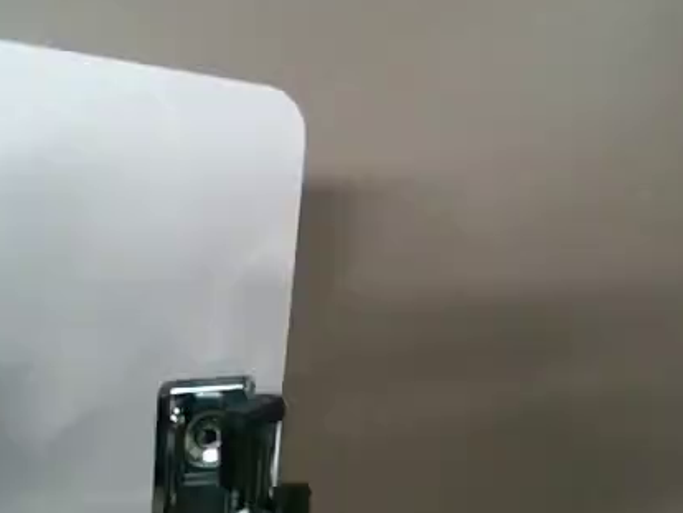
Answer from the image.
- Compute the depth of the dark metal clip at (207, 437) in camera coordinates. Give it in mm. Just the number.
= 125
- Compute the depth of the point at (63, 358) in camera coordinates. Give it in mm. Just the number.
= 116
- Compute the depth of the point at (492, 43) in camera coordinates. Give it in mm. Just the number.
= 244
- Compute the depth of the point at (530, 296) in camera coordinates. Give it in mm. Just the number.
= 254
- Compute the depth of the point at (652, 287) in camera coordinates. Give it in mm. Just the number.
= 262
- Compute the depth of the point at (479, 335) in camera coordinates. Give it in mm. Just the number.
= 253
